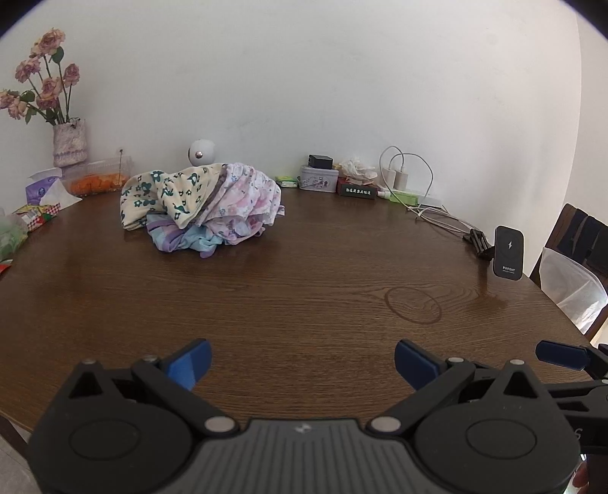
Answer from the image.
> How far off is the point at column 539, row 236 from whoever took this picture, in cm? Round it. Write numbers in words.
Ninety-six centimetres
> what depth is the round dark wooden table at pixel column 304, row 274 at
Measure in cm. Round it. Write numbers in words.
Thirty-seven centimetres
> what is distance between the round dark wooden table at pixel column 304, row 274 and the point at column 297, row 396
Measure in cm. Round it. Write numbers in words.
Nineteen centimetres
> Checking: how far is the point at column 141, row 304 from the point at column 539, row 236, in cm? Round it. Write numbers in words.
One hundred forty-two centimetres
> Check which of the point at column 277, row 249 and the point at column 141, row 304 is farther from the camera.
The point at column 277, row 249
